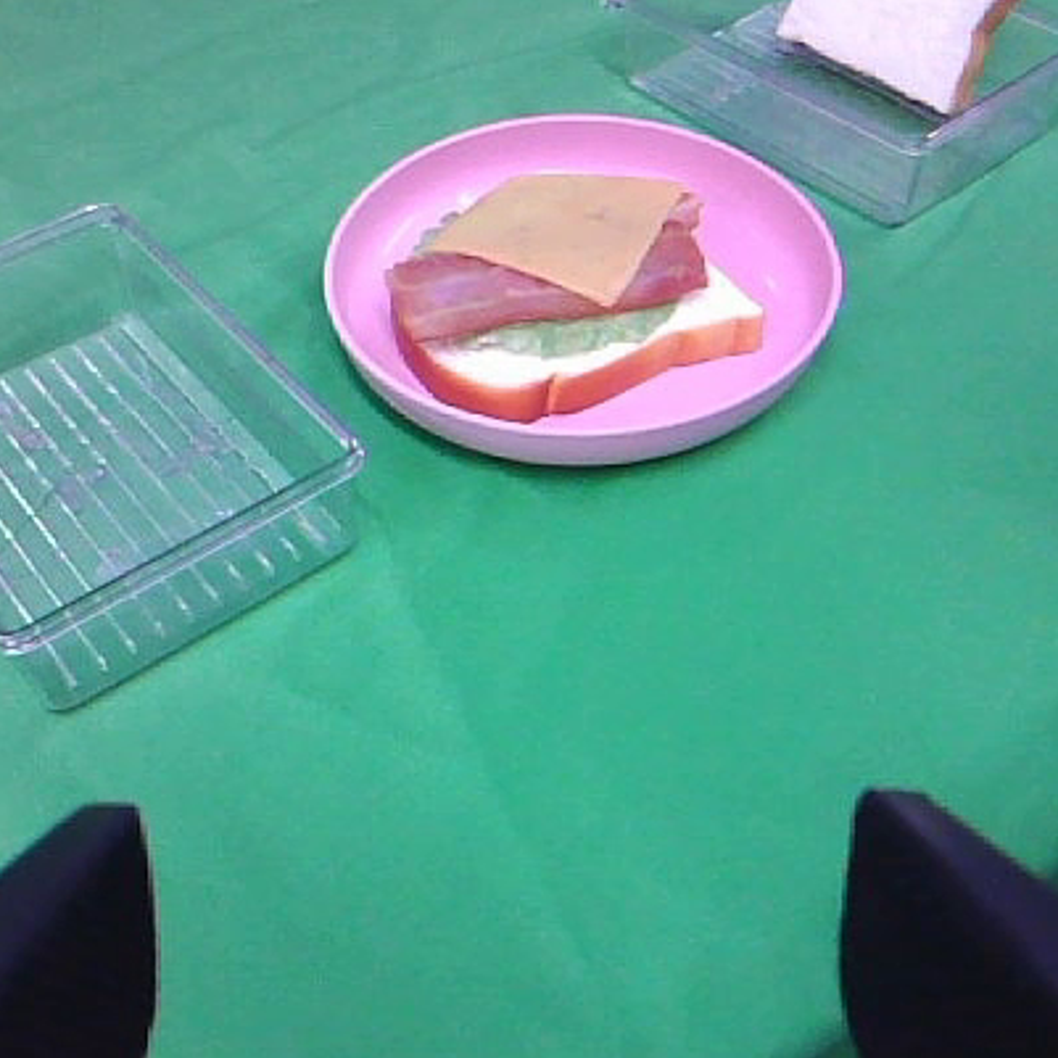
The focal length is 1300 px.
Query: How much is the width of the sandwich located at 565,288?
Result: 12.8 cm
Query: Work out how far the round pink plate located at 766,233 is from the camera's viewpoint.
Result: 56.7 cm
